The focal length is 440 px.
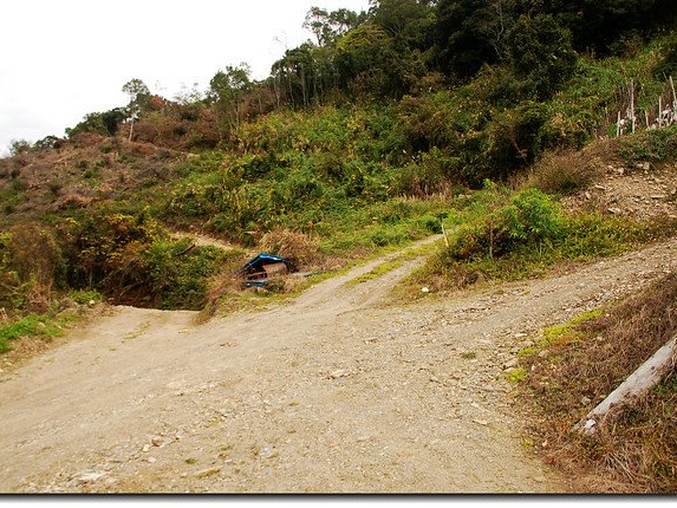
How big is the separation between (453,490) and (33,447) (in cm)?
425

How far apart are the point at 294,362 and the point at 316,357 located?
0.30 metres

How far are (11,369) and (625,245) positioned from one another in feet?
35.1

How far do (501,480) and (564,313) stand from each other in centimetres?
314

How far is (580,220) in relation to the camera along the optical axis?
8546 millimetres

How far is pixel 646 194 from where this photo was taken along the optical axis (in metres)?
9.25

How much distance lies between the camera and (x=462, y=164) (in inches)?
721

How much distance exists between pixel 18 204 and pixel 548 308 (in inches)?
1144

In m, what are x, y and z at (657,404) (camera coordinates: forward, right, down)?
(3.14, 2.22, 1.05)

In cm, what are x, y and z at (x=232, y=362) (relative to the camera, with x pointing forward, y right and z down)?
(642, -155, 157)

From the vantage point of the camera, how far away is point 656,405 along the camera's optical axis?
315cm

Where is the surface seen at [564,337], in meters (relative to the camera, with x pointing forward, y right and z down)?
(4.76, 2.39, 0.88)

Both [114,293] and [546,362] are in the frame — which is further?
[114,293]

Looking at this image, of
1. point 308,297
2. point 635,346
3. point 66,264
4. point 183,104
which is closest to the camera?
point 635,346

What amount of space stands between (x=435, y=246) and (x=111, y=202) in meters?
16.7

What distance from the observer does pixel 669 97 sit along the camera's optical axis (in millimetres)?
14490

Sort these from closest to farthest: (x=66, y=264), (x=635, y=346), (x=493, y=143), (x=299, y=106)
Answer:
(x=635, y=346) < (x=66, y=264) < (x=493, y=143) < (x=299, y=106)

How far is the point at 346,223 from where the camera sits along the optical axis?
53.8ft

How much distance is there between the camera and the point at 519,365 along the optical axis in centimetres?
462

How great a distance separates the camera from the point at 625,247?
25.6ft

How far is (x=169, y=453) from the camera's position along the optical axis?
4.02m

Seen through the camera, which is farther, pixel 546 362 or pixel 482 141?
pixel 482 141
